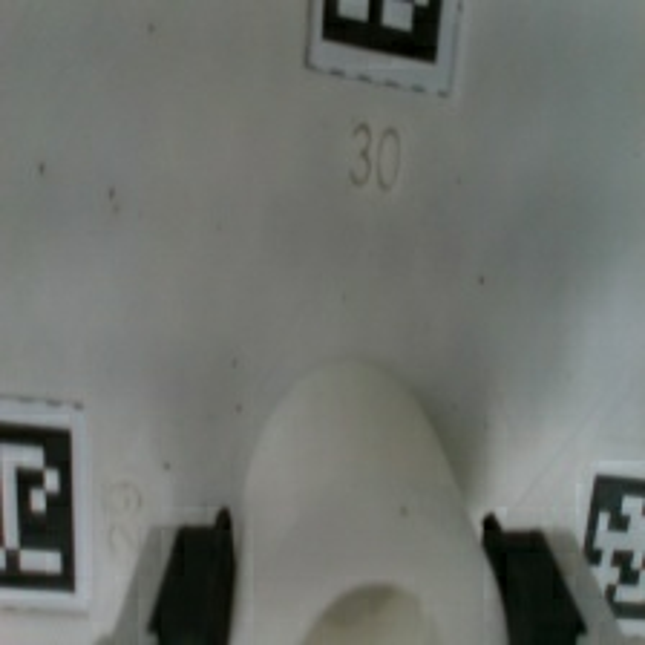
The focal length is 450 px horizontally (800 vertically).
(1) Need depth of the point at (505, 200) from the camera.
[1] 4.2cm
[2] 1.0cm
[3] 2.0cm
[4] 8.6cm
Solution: 4
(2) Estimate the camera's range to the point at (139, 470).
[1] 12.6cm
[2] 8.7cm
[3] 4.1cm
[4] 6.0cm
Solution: 2
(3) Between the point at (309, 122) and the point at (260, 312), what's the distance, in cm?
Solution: 2.1cm
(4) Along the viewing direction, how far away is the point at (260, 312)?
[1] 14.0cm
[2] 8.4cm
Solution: 2
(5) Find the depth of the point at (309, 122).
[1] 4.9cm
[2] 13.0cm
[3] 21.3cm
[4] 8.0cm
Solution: 4
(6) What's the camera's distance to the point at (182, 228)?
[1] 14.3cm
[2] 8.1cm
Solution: 2
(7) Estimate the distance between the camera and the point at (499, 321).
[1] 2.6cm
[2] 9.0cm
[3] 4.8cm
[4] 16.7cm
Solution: 2
